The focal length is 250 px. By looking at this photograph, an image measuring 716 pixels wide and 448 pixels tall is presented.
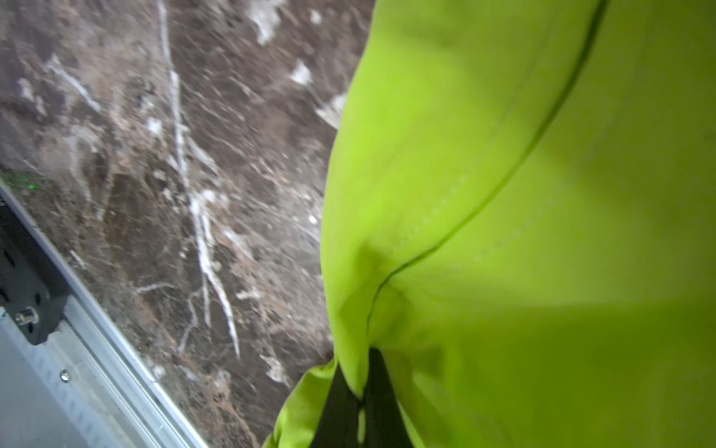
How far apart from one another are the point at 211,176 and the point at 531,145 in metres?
0.125

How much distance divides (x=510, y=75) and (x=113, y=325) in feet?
0.830

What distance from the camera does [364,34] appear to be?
82mm

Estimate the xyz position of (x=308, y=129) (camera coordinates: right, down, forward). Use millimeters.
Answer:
(-18, -34, 95)

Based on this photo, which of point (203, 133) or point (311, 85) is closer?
point (311, 85)

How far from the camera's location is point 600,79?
6.6 cm

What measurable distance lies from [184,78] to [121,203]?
8.1 cm

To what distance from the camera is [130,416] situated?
0.610ft

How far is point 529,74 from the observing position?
0.069 metres

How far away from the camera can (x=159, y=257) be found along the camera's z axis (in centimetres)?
13.9

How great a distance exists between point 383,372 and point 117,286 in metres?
0.178

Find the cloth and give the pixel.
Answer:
[542,232]

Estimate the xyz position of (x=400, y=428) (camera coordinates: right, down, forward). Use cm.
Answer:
(1.1, 4.6, 6.0)

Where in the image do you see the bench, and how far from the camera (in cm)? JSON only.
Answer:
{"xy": [194, 194], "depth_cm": 12.1}

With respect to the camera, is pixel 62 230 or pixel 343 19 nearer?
pixel 343 19

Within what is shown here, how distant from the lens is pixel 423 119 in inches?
3.12

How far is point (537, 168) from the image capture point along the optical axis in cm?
7.3

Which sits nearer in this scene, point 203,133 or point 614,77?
point 614,77

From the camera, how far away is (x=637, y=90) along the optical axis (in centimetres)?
6.4
